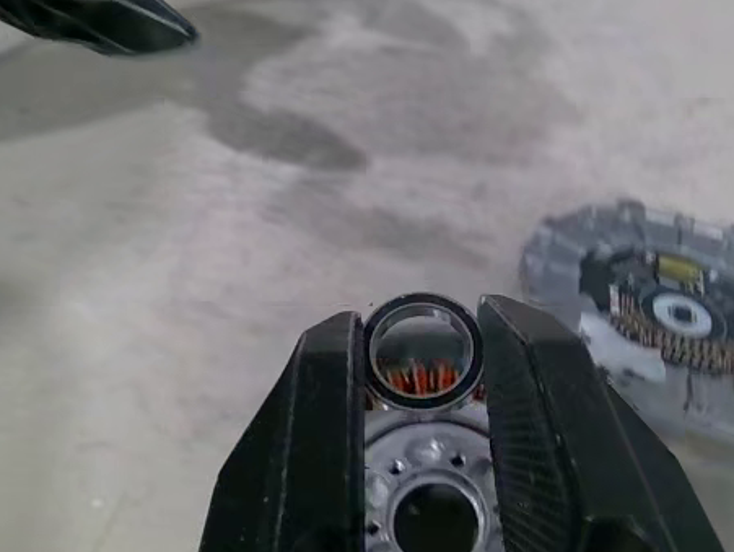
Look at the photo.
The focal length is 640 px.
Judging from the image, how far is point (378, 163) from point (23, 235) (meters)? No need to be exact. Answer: approx. 0.14 m
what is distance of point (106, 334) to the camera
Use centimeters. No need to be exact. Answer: approx. 21 cm
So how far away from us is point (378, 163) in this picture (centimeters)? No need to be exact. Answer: approx. 25 cm
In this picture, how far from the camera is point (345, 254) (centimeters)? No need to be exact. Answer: approx. 22 cm
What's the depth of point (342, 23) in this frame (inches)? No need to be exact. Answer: approx. 12 in
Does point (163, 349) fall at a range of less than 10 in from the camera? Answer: yes
